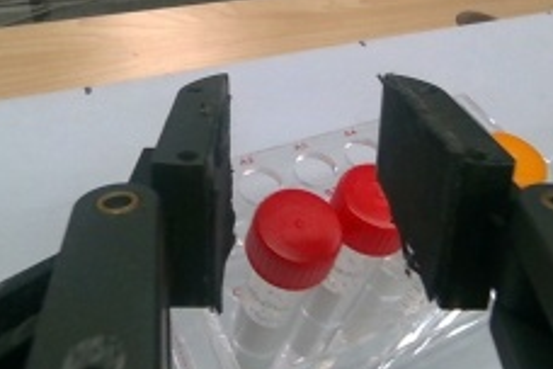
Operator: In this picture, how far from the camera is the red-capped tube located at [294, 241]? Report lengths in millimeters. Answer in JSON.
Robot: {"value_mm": 114}
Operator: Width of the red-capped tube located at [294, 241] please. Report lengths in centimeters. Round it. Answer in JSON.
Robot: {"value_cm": 2}
